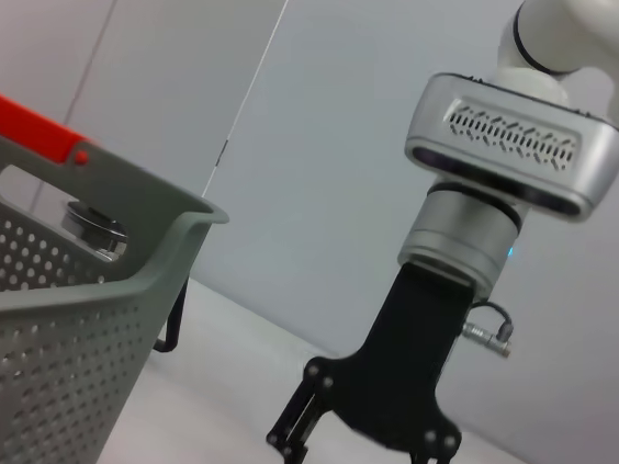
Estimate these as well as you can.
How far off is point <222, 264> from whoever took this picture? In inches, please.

38.9in.

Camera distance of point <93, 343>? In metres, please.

0.302m.

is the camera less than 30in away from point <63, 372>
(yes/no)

Yes.

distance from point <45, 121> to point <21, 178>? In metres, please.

0.187m.

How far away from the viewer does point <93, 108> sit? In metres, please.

0.658m.

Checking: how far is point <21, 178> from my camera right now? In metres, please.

0.603m.

